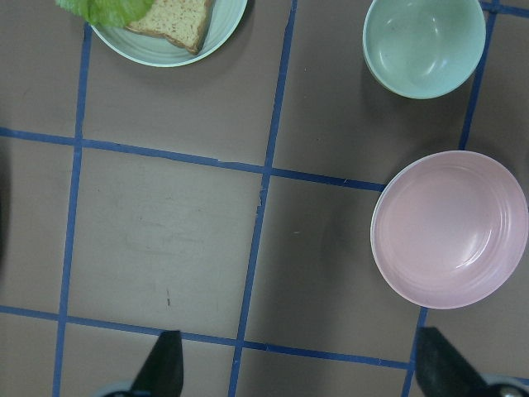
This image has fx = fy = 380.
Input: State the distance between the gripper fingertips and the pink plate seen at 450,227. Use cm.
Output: About 41.0 centimetres.
